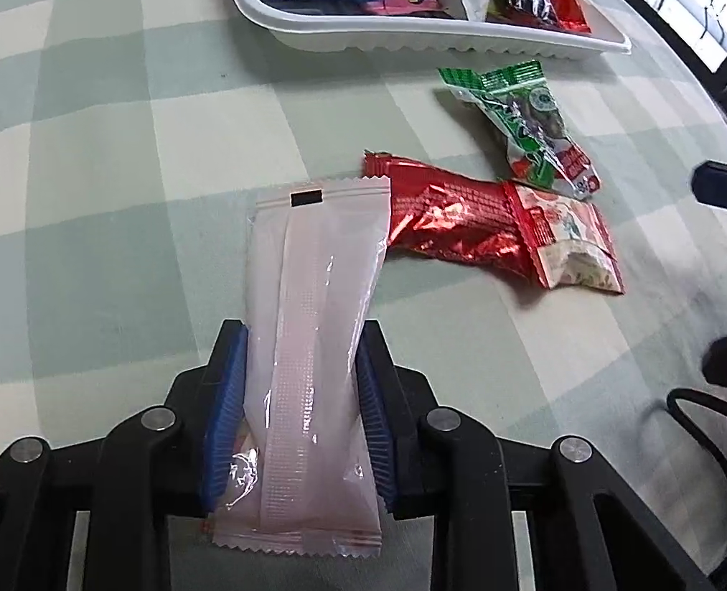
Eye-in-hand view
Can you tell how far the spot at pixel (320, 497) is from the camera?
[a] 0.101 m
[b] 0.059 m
[a] 0.101 m
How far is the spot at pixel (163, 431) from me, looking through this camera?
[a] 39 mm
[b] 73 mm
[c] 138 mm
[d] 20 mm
[b] 73 mm
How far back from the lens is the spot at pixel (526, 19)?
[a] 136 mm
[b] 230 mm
[b] 230 mm
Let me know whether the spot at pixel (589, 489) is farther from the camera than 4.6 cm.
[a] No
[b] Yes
[b] Yes
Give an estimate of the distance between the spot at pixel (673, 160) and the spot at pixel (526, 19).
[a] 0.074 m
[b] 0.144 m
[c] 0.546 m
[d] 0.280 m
[b] 0.144 m
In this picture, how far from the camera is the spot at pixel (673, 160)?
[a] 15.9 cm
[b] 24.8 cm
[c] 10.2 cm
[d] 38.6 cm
[b] 24.8 cm
